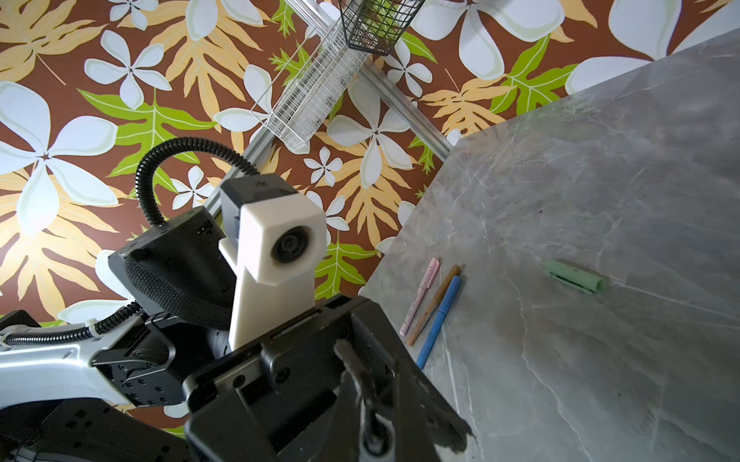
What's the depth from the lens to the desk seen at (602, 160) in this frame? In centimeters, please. About 31.6 cm
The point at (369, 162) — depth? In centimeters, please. About 73.7 cm
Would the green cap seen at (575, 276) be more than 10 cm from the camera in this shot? Yes
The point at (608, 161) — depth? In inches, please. About 12.2 in
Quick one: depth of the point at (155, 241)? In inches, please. About 6.4 in
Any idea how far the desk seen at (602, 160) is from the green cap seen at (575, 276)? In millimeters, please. About 157 mm
